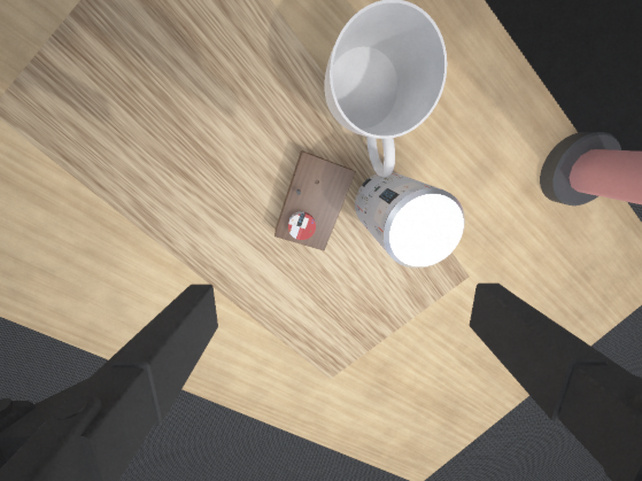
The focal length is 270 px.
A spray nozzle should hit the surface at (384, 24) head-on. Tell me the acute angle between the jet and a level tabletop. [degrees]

4

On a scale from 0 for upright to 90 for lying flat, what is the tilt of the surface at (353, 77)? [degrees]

90

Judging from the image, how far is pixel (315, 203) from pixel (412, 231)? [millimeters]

112

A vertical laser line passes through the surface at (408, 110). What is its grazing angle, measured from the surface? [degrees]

5

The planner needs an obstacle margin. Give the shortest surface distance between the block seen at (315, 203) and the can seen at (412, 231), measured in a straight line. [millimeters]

17

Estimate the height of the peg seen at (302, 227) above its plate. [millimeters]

9

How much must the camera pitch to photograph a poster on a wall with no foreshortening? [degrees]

67

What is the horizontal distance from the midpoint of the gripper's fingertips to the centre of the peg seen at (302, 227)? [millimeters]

30

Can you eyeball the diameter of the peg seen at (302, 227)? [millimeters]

31

